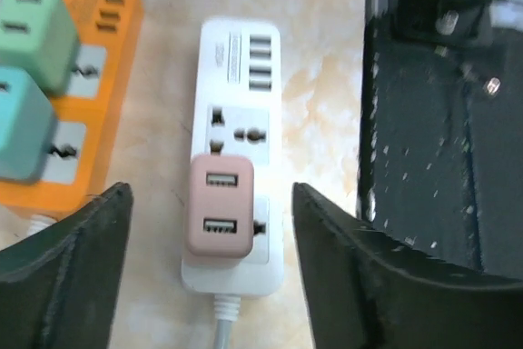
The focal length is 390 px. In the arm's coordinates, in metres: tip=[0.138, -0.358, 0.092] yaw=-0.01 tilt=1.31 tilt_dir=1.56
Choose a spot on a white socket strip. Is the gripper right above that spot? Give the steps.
White socket strip: pixel (240, 56)
Going straight down, the gripper lands at: (210, 193)
Error right in the image ≈ 0.017 m
Error up in the image ≈ 0.097 m
Image right, in the arm's axes = (cos(yaw), sin(yaw)) = (cos(-0.01), sin(-0.01)) = (1.000, -0.010)
Image up, in the arm's axes = (-sin(yaw), cos(yaw)) = (0.010, 1.000)
Move = error right * image right + error up * image up = 0.017 * (1.000, -0.010) + 0.097 * (0.010, 1.000) = (0.018, 0.097) m
New position = tip + move = (0.138, -0.358) + (0.018, 0.097) = (0.156, -0.261) m
Distance to move = sqrt(0.018^2 + 0.097^2) = 0.099 m
Lined up (within 0.02 m)? 0.099 >= 0.02, so no
